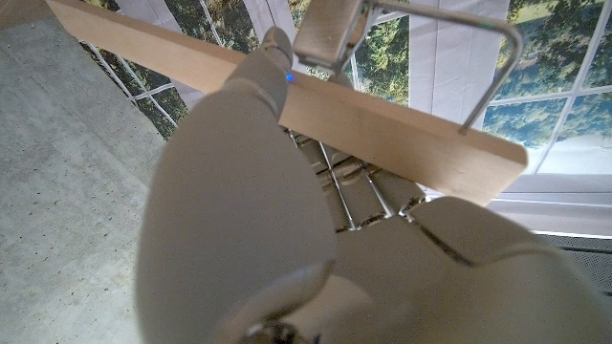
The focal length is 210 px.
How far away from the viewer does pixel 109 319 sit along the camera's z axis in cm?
82.5

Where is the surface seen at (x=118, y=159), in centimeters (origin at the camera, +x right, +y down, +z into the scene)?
(-73.5, -6.8, 85.4)

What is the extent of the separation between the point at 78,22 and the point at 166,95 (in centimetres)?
66.0

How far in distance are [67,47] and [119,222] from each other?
59.3 cm

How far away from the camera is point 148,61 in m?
0.17

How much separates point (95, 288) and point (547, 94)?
1.41m

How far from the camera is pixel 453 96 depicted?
0.48 m

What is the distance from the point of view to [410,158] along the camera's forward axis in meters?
0.11

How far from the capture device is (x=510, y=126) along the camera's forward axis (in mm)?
477

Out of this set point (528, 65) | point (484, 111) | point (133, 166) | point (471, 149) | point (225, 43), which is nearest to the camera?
point (471, 149)

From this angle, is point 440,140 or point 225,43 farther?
point 225,43

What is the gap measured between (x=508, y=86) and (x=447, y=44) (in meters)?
0.15

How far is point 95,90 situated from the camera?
0.79 metres

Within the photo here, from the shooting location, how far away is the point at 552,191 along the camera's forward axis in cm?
54.7

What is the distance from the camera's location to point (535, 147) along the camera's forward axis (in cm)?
48.8

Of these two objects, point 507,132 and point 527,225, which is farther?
point 527,225

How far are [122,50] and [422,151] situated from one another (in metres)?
0.24

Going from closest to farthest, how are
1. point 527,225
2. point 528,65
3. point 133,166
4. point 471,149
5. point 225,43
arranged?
point 471,149, point 528,65, point 225,43, point 527,225, point 133,166

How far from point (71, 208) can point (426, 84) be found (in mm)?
1144

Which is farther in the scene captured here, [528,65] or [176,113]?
[176,113]

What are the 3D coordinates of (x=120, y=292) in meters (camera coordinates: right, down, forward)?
(-0.726, 0.428, 0.858)

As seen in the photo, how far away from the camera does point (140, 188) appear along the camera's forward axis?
3.038 ft

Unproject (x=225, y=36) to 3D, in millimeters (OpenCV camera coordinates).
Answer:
(-198, -337, 554)
